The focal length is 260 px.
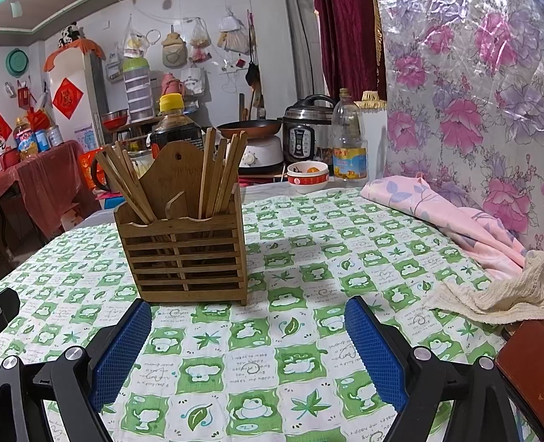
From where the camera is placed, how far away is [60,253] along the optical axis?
0.467 m

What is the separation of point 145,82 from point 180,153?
208.1 centimetres

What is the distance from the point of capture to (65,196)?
1.520 metres

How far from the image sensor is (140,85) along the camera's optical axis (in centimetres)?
176.7

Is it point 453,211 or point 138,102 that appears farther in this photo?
point 138,102

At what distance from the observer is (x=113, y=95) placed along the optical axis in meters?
2.040

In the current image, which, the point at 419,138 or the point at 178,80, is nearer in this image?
the point at 419,138

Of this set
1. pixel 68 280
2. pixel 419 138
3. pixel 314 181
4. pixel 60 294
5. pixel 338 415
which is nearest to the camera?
pixel 338 415

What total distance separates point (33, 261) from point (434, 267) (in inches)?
33.10

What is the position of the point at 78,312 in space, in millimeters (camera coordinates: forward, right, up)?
(274, -276, -131)

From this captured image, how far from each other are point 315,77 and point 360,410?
2021mm

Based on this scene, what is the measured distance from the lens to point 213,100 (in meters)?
2.229

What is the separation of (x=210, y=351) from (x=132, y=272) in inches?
5.57

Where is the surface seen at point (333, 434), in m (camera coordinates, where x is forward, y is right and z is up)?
(0.139, 0.052, -0.160)

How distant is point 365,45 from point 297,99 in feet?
5.551

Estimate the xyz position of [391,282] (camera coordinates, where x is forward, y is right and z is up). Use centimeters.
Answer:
(30.9, 16.0, -7.9)

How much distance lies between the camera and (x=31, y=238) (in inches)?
64.78

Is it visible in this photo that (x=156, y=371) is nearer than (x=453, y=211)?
Yes

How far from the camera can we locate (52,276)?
0.359m

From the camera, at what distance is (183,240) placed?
27.1cm

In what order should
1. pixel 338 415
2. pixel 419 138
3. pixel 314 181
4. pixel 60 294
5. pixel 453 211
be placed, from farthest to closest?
pixel 314 181
pixel 419 138
pixel 453 211
pixel 60 294
pixel 338 415

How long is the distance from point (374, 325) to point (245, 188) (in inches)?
29.35

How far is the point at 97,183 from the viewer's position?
0.955 meters
